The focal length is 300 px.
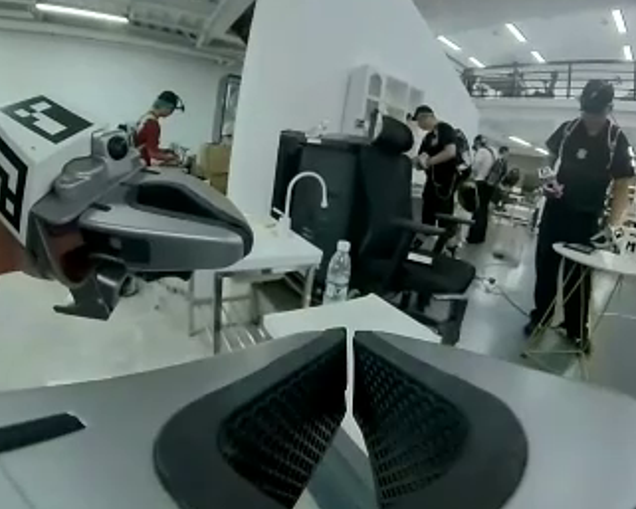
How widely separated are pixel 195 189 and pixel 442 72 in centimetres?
430.0

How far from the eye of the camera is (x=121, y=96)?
3508 mm

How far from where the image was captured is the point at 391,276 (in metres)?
1.35

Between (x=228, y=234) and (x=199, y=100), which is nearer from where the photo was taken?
(x=228, y=234)

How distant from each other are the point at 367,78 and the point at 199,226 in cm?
304.1

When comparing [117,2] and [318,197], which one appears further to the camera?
[117,2]

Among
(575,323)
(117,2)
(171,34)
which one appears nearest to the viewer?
(575,323)

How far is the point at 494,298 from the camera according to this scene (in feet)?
7.65

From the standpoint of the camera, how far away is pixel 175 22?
3208 millimetres

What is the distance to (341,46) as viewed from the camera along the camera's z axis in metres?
2.50

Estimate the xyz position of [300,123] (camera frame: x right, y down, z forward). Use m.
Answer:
(-0.188, -1.222, 2.640)

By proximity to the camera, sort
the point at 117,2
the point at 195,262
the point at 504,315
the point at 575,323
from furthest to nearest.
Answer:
the point at 117,2, the point at 504,315, the point at 575,323, the point at 195,262

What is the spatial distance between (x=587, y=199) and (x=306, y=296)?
1.69m

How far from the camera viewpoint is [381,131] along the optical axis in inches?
55.26

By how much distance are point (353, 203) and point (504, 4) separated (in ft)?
21.79

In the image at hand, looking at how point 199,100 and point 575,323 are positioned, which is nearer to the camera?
point 575,323

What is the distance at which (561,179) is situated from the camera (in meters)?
1.43

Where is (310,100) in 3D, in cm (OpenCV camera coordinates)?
(-10.0, -145.3, 258.3)

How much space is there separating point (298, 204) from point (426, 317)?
107.2cm

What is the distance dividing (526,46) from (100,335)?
878.9cm

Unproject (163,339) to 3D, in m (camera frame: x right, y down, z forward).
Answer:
(-0.961, 0.558, 1.832)

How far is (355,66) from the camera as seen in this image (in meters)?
2.67

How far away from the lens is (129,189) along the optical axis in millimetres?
205
